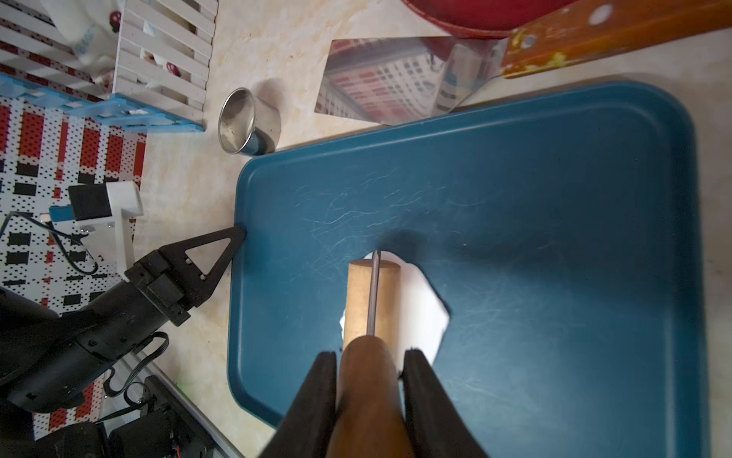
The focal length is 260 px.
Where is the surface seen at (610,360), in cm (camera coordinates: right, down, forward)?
(13.1, 6.8, 13.8)

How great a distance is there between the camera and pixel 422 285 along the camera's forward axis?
187mm

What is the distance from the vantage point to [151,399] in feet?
1.266

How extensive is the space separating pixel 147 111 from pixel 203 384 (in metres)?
0.356

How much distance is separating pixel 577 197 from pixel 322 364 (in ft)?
0.533

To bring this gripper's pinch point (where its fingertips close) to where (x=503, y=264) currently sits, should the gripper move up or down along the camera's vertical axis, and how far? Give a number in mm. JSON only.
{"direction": "up", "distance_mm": 27}

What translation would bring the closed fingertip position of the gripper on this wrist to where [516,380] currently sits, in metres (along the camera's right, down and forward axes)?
(0.092, 0.039, 0.064)

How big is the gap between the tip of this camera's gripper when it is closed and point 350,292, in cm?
7.3

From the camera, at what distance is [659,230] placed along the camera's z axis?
131mm

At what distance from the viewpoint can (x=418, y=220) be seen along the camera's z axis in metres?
0.195

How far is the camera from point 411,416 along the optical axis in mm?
61

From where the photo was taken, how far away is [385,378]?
0.079m

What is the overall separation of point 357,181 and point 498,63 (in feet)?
0.422

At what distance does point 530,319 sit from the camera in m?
0.157

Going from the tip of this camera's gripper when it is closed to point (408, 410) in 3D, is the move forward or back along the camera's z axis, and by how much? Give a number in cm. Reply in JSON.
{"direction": "back", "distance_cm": 3.1}

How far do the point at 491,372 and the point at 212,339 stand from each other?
12.93 inches

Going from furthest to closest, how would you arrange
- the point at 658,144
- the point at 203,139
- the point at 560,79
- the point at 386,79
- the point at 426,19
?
the point at 203,139 > the point at 386,79 > the point at 426,19 > the point at 560,79 > the point at 658,144

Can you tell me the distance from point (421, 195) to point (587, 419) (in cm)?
15.5

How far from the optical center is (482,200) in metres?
0.174

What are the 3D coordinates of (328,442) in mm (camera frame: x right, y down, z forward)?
(-9, 48, 61)

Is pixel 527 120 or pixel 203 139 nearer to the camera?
pixel 527 120

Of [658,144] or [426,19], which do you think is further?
[426,19]

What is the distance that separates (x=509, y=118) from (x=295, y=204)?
19.5 cm

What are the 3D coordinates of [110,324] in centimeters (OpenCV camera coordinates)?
(-23.4, 8.5, 23.3)

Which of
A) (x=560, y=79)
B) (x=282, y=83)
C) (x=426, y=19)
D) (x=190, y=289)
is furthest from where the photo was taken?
(x=282, y=83)

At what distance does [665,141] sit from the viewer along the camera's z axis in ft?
0.429

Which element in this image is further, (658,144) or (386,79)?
(386,79)
